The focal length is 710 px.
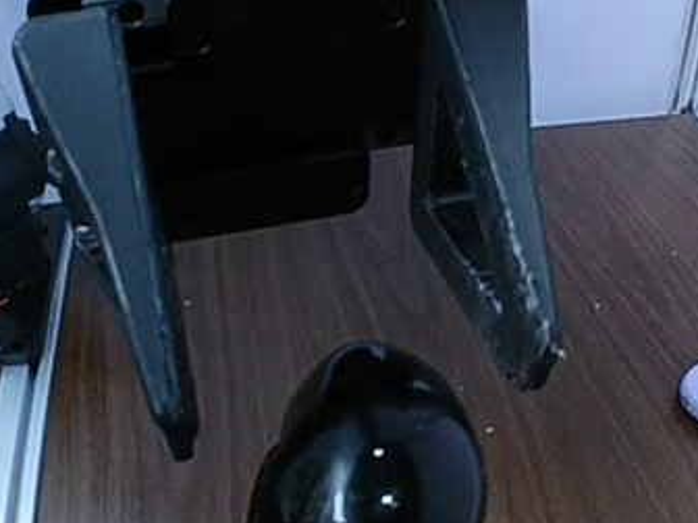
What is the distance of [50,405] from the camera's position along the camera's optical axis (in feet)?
1.473

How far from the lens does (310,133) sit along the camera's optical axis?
6.10 inches

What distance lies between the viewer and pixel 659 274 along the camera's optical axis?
552 millimetres

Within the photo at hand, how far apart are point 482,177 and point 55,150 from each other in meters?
0.071

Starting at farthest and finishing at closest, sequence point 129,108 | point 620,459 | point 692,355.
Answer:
point 692,355 > point 620,459 > point 129,108

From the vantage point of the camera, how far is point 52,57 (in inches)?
4.32

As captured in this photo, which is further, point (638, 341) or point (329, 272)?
point (329, 272)

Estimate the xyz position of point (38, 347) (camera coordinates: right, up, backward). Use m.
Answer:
(-0.228, -0.065, -0.484)

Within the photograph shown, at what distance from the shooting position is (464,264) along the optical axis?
141 millimetres

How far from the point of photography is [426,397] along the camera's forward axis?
0.249 feet

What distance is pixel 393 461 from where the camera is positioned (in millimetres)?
67

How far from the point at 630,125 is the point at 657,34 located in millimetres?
133

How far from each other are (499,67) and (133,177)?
6.6 cm

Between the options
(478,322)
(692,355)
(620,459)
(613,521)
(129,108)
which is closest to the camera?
(129,108)

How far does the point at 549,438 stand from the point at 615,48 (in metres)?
0.536

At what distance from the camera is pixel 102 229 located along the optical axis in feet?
0.325

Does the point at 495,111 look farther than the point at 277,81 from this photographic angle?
No

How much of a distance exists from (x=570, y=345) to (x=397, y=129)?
376mm

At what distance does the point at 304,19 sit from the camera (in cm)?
13.3

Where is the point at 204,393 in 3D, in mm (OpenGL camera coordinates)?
(-96, -89, -462)

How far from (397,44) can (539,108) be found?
710 mm

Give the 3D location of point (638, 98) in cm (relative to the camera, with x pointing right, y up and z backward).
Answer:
(36.8, 20.2, -82.5)

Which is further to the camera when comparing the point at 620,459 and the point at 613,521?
the point at 620,459
